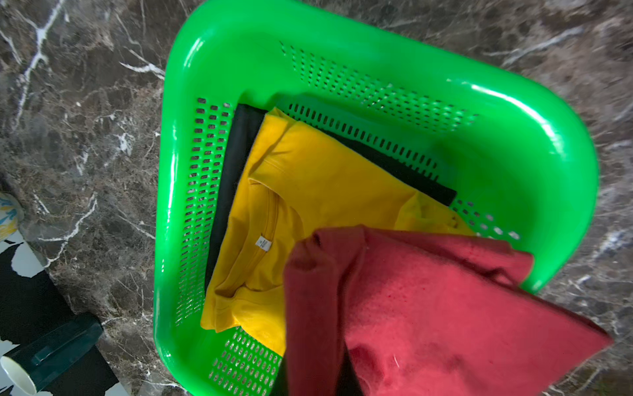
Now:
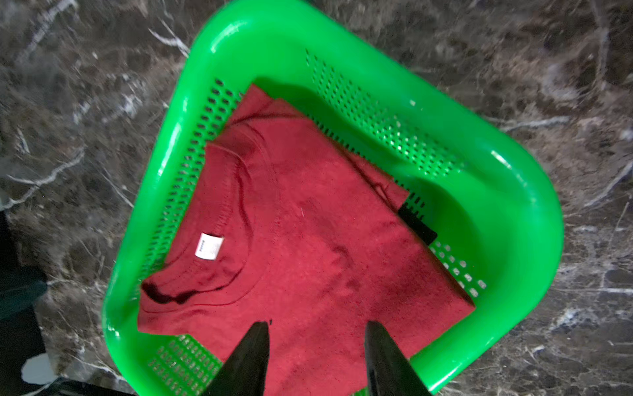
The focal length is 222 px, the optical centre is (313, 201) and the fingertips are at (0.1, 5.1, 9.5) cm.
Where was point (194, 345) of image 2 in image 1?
[243, 349]
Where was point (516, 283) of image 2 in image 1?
[550, 228]
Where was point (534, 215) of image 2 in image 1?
[558, 153]
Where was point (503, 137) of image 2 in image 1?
[511, 76]
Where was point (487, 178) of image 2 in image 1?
[501, 123]
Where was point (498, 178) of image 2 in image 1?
[513, 120]
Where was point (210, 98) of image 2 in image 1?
[197, 119]
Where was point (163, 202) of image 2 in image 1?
[181, 226]
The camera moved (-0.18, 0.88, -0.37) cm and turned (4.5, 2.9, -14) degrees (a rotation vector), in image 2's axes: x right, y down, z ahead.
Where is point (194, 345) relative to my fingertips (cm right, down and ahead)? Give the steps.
In image 1: (243, 349)
Lens distortion: small, but non-square pixels can throw off triangulation
Depth by eye ~ 26.6 cm
Right of the camera ~ -14.3 cm
Down from the camera ~ 16.1 cm
Offset = (right, down, depth) - fingertips = (-14.3, 16.1, 26.6) - (0.1, 5.1, 9.5) = (-14.4, 11.0, 17.1) cm
If I closed now, would that point be between the fingertips? no
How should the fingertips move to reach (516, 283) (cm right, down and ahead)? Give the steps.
In image 1: (550, 228)
Lens distortion: small, but non-square pixels can throw off triangulation
Depth by eye ~ 12.8 cm
Right of the camera ~ 11.8 cm
Down from the camera ~ 4.4 cm
Offset = (right, down, depth) - fingertips = (11.8, 4.4, 12.8) - (0.1, 5.1, 9.5) = (11.7, -0.7, 3.3) cm
If I closed now, would that point be between the fingertips? no
